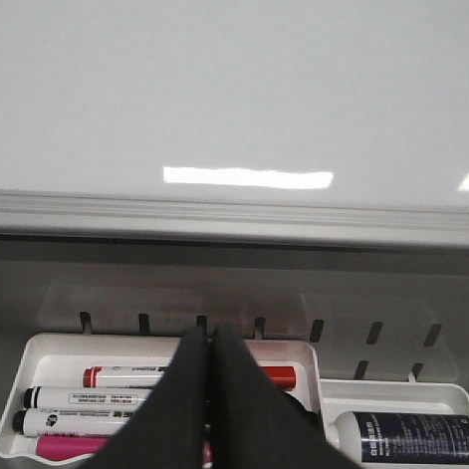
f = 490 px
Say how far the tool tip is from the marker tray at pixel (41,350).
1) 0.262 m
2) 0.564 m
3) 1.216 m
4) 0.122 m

1

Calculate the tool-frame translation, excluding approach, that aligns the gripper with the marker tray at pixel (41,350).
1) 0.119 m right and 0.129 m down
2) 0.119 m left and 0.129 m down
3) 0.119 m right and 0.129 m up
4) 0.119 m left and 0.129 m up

2

